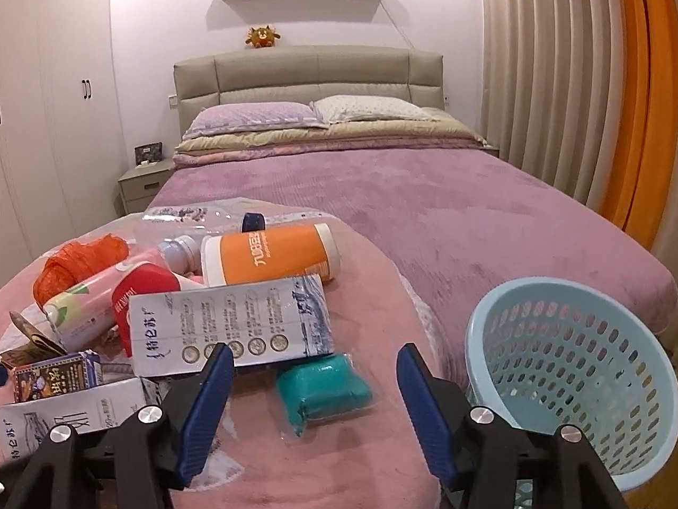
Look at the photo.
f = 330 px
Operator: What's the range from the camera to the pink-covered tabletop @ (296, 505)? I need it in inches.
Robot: 5.8 inches.
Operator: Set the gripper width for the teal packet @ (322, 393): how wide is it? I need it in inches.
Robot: 2.0 inches.
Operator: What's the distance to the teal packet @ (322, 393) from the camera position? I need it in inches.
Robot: 7.4 inches.
